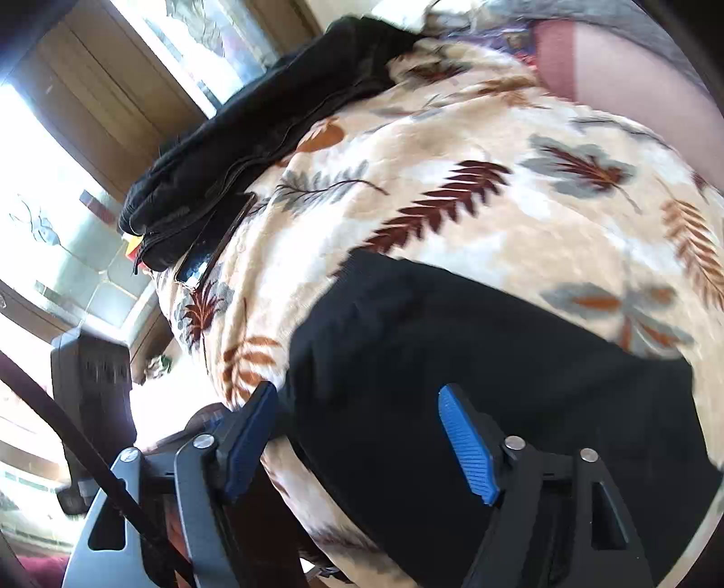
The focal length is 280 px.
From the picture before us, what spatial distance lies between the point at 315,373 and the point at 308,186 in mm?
239

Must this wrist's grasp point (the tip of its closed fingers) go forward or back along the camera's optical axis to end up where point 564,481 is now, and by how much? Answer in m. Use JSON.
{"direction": "back", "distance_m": 0.075}

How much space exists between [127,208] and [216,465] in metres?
0.493

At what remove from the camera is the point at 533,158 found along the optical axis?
0.751ft

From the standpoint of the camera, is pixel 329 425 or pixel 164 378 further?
pixel 164 378

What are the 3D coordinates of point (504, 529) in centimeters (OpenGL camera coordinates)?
(3.2, -4.8, -4.1)

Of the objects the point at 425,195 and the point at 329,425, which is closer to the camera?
the point at 329,425

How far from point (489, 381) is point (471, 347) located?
0.023 m

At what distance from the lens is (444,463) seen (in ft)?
0.464

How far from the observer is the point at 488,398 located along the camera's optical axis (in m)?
0.140

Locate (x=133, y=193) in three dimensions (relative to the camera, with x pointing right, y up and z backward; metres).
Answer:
(-0.387, 0.204, -0.333)

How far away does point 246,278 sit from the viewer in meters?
0.266

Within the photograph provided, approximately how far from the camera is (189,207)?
0.371m

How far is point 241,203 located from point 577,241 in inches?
15.65

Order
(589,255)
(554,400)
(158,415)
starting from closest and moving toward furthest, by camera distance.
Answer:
(554,400), (589,255), (158,415)

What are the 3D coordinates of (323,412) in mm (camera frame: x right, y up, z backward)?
(-21, -62, -163)

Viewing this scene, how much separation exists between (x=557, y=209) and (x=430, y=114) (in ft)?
0.624

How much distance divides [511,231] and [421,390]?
0.511ft

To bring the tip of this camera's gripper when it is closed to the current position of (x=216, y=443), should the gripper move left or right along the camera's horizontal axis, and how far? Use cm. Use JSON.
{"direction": "left", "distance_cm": 4.5}

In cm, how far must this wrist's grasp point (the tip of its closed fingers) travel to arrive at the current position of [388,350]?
3.7

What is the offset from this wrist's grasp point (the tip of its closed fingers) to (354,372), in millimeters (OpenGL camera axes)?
(-3, 0, -33)

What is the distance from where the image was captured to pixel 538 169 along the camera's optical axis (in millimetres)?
220

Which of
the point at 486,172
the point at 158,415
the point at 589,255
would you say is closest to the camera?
the point at 589,255

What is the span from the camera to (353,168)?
276 mm

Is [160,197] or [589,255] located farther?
[160,197]

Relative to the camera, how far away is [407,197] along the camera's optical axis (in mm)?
252

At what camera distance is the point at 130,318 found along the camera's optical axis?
33.61 inches
